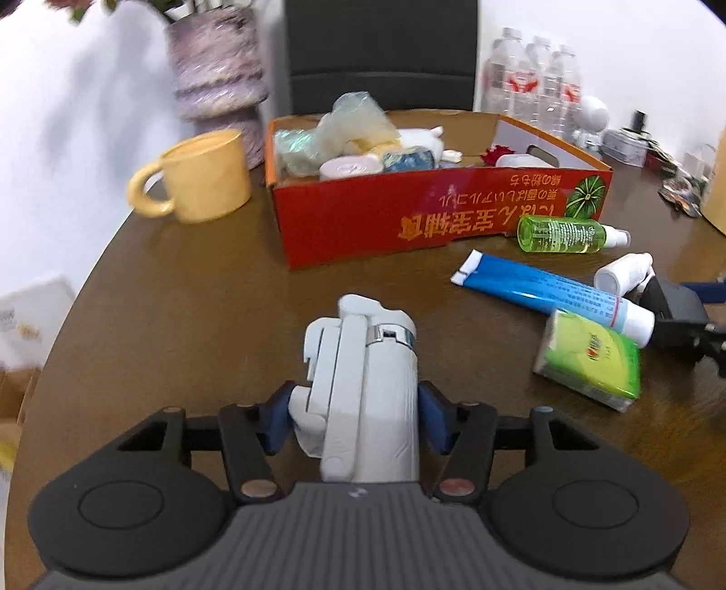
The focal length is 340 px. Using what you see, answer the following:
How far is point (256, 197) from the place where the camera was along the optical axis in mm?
355

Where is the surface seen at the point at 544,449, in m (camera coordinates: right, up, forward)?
(0.045, -0.035, 0.070)

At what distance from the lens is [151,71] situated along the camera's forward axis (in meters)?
0.361

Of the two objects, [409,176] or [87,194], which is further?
[87,194]

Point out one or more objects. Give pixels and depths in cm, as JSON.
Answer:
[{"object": "red cardboard box", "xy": [409, 218], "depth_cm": 24.0}, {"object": "flower vase", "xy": [217, 76], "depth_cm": 31.2}, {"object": "yellow mug", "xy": [200, 174], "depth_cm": 28.8}, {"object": "white folding gadget", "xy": [363, 389], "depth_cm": 12.8}]

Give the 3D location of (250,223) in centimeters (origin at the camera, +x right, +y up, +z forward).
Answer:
(-10.6, 8.1, 31.0)

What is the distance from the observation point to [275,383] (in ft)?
0.584

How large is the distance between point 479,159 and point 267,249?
33.6cm

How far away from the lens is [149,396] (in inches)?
6.68

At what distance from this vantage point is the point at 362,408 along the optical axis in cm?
12.1

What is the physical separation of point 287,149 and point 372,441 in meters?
0.313

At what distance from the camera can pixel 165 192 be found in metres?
0.399

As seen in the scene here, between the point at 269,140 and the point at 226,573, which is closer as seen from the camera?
the point at 226,573

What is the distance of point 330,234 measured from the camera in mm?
233

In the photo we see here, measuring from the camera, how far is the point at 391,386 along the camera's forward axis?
129mm

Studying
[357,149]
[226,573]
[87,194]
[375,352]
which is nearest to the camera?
[226,573]

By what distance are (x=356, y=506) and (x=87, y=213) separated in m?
0.710

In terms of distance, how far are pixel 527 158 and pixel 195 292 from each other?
0.361 metres
